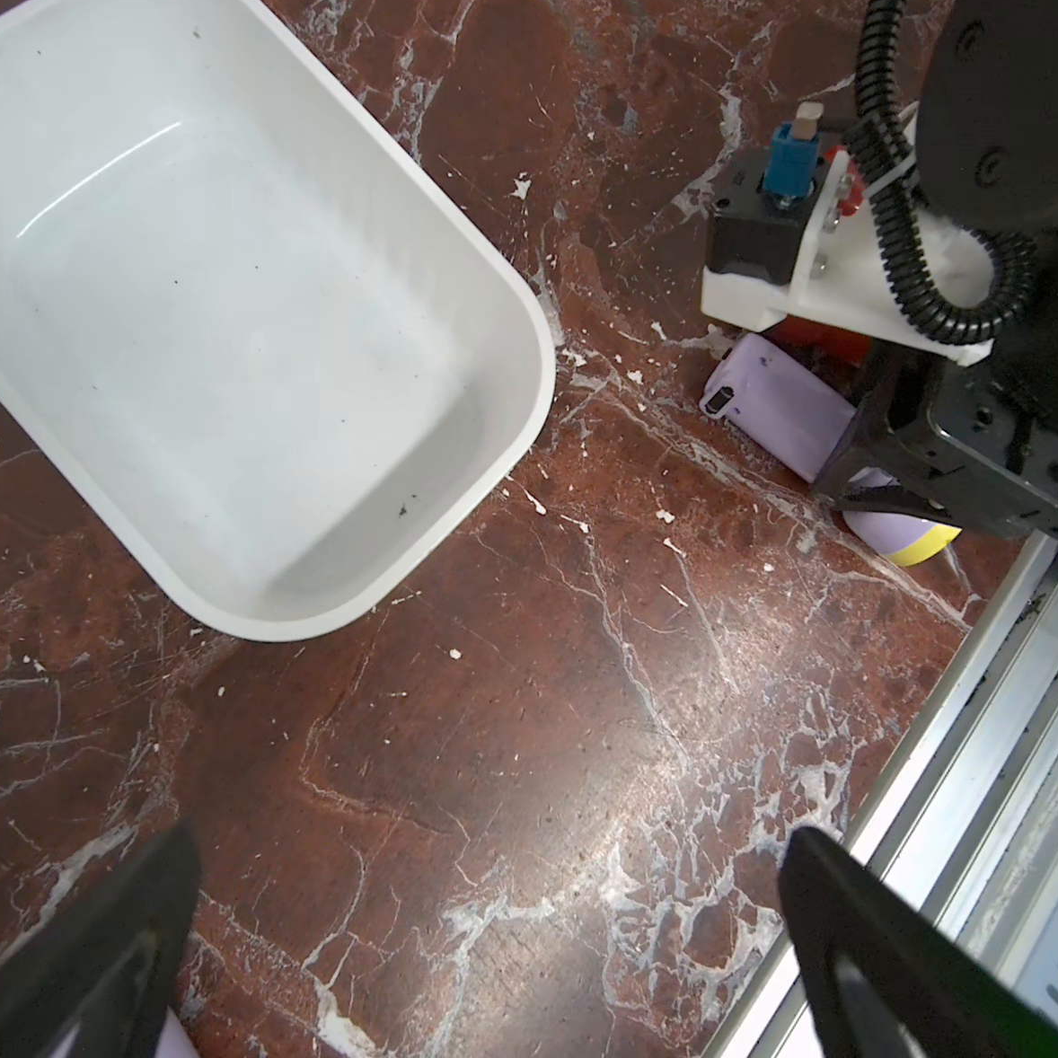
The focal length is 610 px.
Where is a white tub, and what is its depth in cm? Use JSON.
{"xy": [237, 314], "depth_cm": 28.0}
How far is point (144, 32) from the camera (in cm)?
26.0
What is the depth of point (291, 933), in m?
0.237
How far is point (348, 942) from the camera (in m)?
0.239
